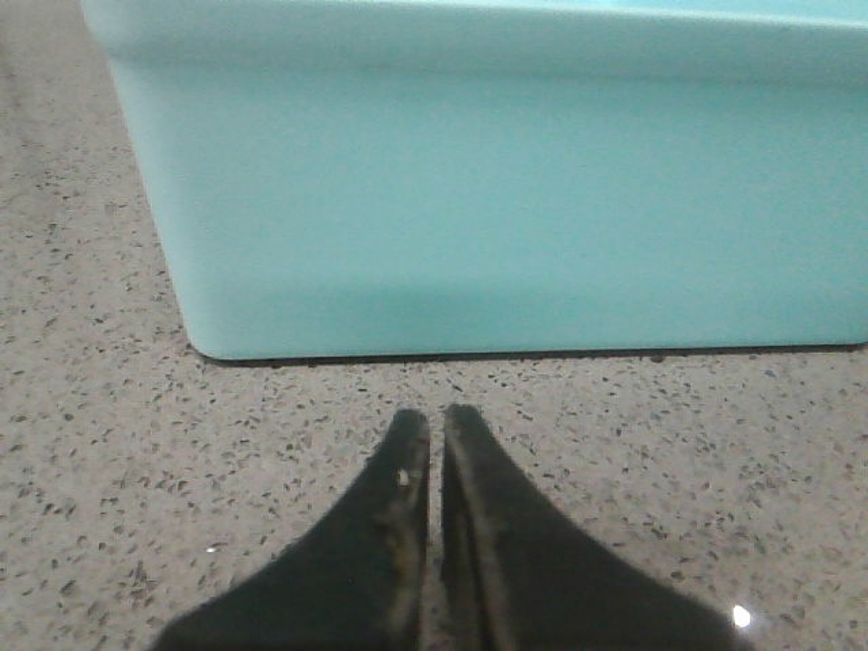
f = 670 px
- Give the two-axis move, ignoring depth, that centers the gripper on the box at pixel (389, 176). Roughly is fine. Use a full sentence.
- The planar move that aligns the end effector with the box is 9 mm to the left and 44 mm up.
- What forward advance puts the fingertips level with the box? Roughly is fine. Use a full sentence.
- The axial distance from the jaws to the box is 58 mm.
